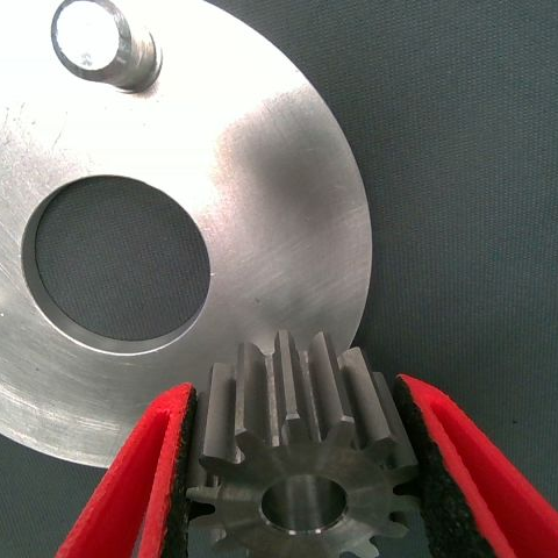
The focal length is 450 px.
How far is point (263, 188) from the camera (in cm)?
11.4
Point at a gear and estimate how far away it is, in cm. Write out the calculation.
Pixel: (303, 453)
Edge pixels: (195, 444), (409, 444)
Span in pixels = 409 - 195 = 214 px
True span ~ 3.7 cm
Distance = focal length * true span / span in pixels = 450 * 3.7 / 214 = 7.8 cm
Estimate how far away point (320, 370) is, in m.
0.083
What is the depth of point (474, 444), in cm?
7.1
